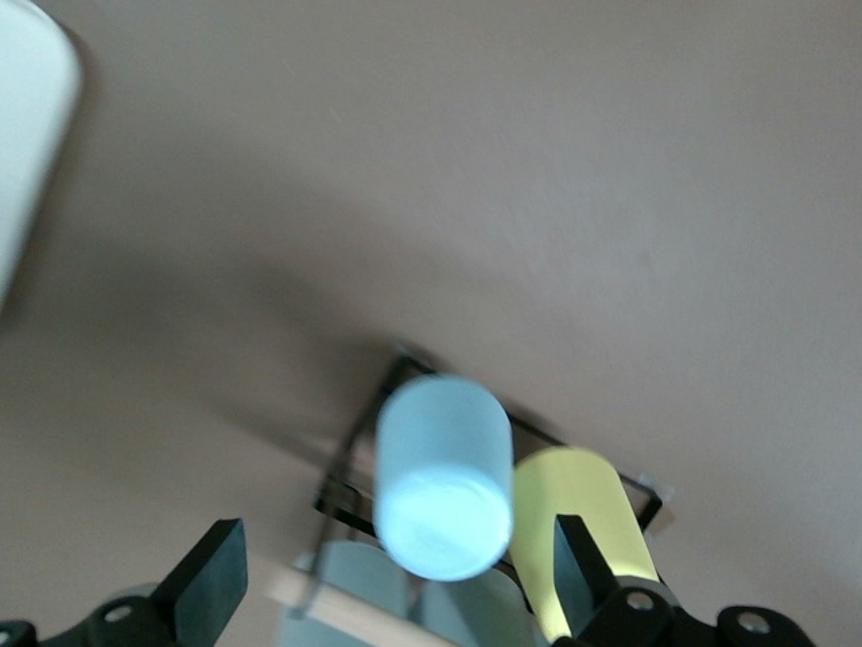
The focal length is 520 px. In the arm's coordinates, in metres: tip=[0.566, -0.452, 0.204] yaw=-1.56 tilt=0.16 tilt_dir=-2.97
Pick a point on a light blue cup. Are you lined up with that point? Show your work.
Light blue cup: pixel (442, 477)
Going straight down, the gripper lands at: (410, 384)
Gap right in the picture ≈ 0.015 m
Gap up in the picture ≈ -0.015 m
Picture right, in the arm's axes = (cos(yaw), sin(yaw)) = (cos(-1.56), sin(-1.56)) = (0.011, -1.000)
Picture up, in the arm's axes = (-sin(yaw), cos(yaw)) = (1.000, 0.011)
Move = gap right × picture right + gap up × picture up = 0.015 × (0.011, -1.000) + (-0.015) × (1.000, 0.011) = (-0.015, -0.015) m
Target = tip + move = (0.566, -0.452) + (-0.015, -0.015) = (0.551, -0.467) m
Distance to move = √((-0.015)² + (-0.015)²) = 0.021 m
Lined up (within 0.02 m)? 0.021 ≥ 0.02, so no
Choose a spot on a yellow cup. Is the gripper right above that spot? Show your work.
Yellow cup: pixel (571, 481)
Going straight down, the gripper lands at: (410, 384)
Gap right in the picture ≈ 0.087 m
Gap up in the picture ≈ -0.051 m
Picture right, in the arm's axes = (cos(yaw), sin(yaw)) = (cos(-1.56), sin(-1.56)) = (0.011, -1.000)
Picture up, in the arm's axes = (-sin(yaw), cos(yaw)) = (1.000, 0.011)
Move = gap right × picture right + gap up × picture up = 0.087 × (0.011, -1.000) + (-0.051) × (1.000, 0.011) = (-0.050, -0.088) m
Target = tip + move = (0.566, -0.452) + (-0.050, -0.088) = (0.516, -0.540) m
Distance to move = √((-0.050)² + (-0.088)²) = 0.101 m
Lined up (within 0.02 m)? 0.101 ≥ 0.02, so no
